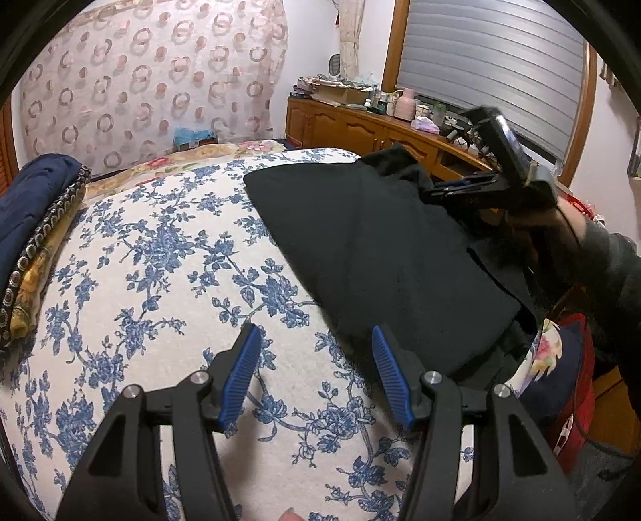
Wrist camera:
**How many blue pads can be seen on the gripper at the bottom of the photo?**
Two

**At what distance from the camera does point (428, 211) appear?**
25.8 cm

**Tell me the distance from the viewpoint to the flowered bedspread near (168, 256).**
19.4 cm

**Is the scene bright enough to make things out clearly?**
Yes, the room is well lit and most things are easy to make out.

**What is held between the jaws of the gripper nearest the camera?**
Nothing is held between them; the jaws are open and empty.

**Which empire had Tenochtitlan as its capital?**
The Aztec Empire

